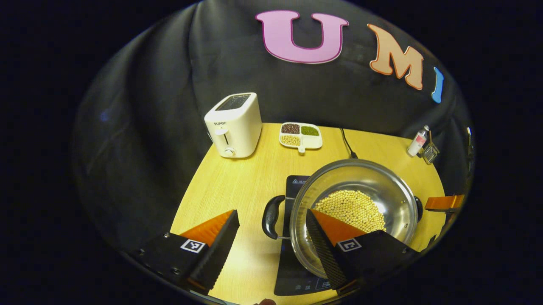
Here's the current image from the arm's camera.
Quick one: point column 363, row 136 nearer the lens than point column 302, row 56?
A) Yes
B) No
B) No
From this vantage point, how far off is point column 282, row 56?
A) 31.3 inches
B) 68.4 inches
C) 14.3 inches
D) 149.4 inches
C) 14.3 inches
Straight-line distance, point column 282, row 56 to point column 298, row 135?
A) 36.4 inches
B) 59.3 inches
C) 22.3 inches
D) 13.7 inches
D) 13.7 inches
Is point column 184, row 89 in excess of 30 inches from the lens?
A) No
B) Yes
A) No
